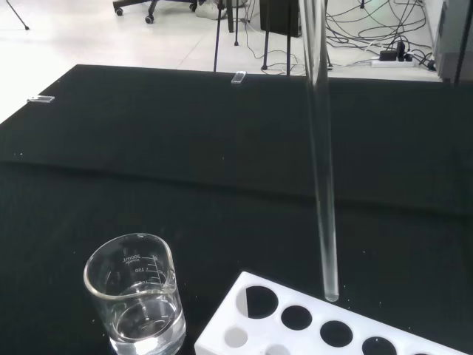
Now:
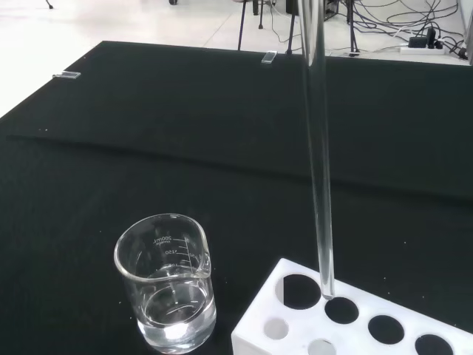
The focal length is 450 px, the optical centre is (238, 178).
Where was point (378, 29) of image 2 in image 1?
[350, 44]
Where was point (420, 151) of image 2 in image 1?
[379, 164]
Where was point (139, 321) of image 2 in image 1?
[110, 338]
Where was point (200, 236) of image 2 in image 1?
[166, 253]
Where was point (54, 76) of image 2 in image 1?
[28, 101]
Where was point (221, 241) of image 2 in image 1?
[191, 257]
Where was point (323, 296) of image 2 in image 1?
[280, 306]
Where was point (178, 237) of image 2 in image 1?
[146, 255]
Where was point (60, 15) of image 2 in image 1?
[36, 36]
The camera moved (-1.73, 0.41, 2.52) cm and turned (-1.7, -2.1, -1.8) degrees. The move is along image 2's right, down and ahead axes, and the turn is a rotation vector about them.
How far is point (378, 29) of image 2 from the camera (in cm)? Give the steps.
Same point in image 1: (350, 44)
Lens distortion: small
Corrected for the turn = (350, 44) rotated by (1.7, 2.1, 1.8) degrees = (373, 32)
Disparity in x = 373 − 378 = -5 px, too small to triangulate
Depth by eye ≈ 279.6 cm
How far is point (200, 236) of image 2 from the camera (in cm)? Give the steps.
Same point in image 1: (166, 253)
Lens distortion: small
Corrected for the turn = (166, 253) rotated by (1.7, 2.1, 1.8) degrees = (181, 237)
Disparity in x = 181 − 200 = -19 px
Pixels from centre = 181 − 238 = -57 px
Depth = (focal length × move right − pixels from centre × move ahead) ÷ disparity = (450 × (-1.73) − (-57) × 2.52) ÷ (-19) = (-778.5 − (-143.64)) ÷ (-19) = -634.86 ÷ (-19) = 33.4 cm
